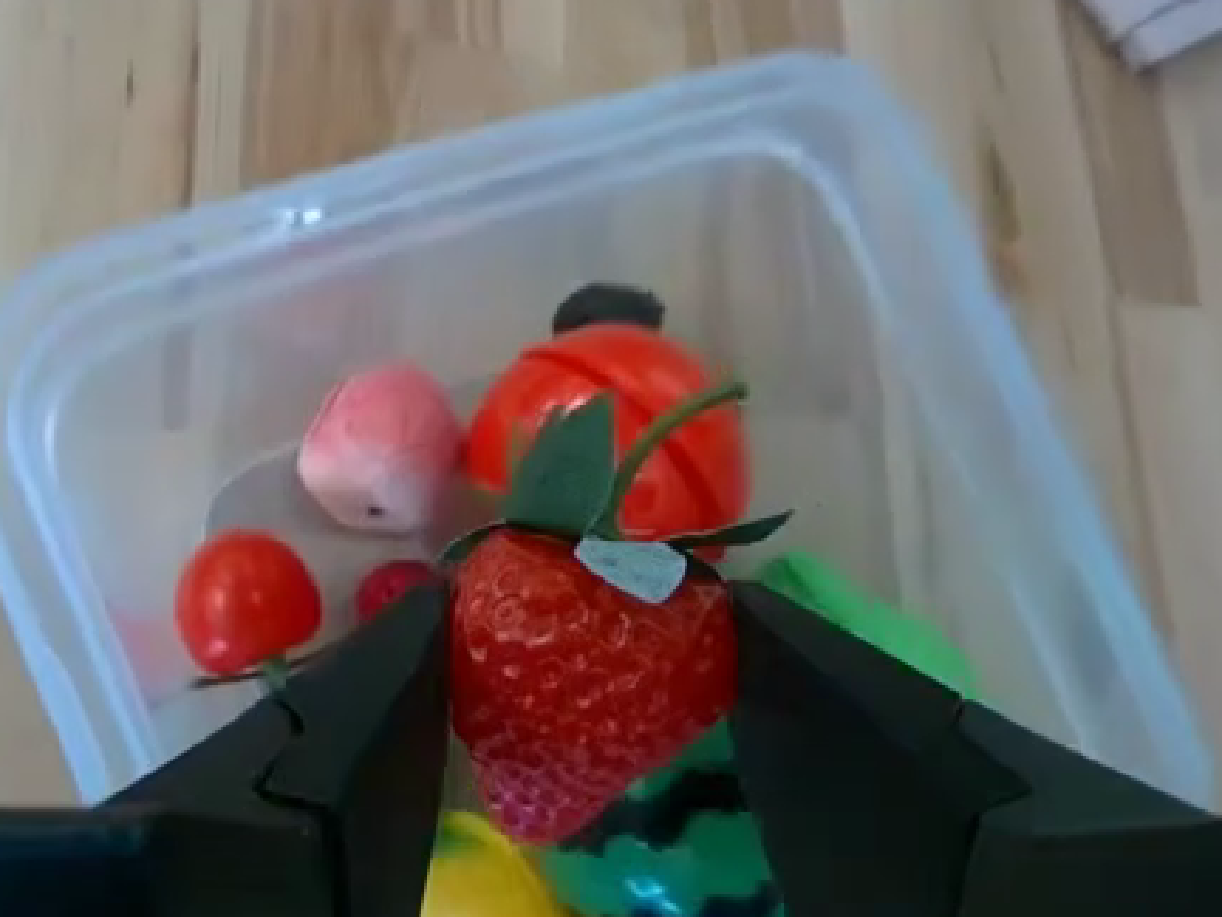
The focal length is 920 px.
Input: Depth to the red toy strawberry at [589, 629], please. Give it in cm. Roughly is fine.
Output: 9 cm
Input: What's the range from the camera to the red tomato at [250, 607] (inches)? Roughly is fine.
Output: 6 in
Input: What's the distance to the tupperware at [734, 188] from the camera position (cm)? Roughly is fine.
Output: 24 cm
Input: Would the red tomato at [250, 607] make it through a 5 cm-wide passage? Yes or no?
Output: yes
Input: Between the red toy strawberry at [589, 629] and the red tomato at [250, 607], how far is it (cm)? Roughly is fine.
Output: 9 cm
